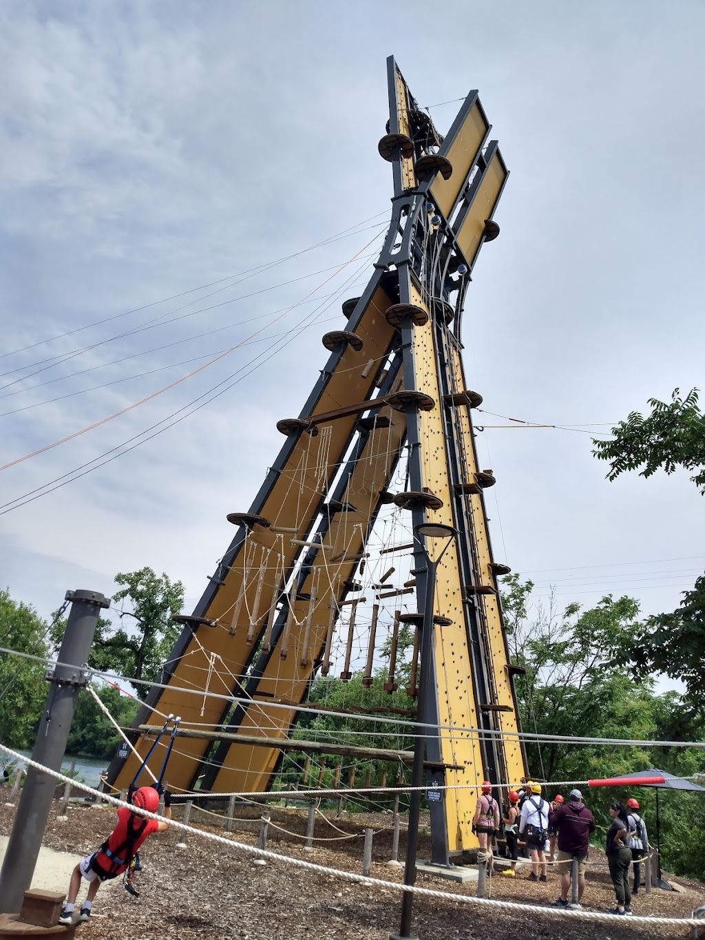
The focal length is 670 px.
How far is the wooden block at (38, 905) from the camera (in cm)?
407.4
